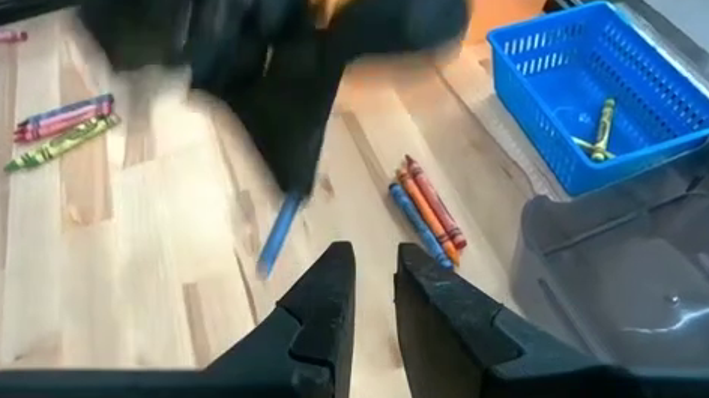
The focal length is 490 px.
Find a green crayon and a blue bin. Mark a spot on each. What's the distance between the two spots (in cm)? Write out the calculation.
Green crayon: pixel (101, 123), depth ≈ 45.3 cm
Blue bin: pixel (574, 57), depth ≈ 43.8 cm
Difference across the image ≈ 43.6 cm
Depth difference = 45.3 - 43.8 = 1.5 cm
Distance = √(difference across the image² + depth difference²) = √(43.6² + 1.5²) = 43.6 cm
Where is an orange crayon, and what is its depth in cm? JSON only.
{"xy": [404, 177], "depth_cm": 38.5}
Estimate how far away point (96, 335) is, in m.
0.34
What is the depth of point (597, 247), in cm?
34.1
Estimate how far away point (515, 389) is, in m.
0.05
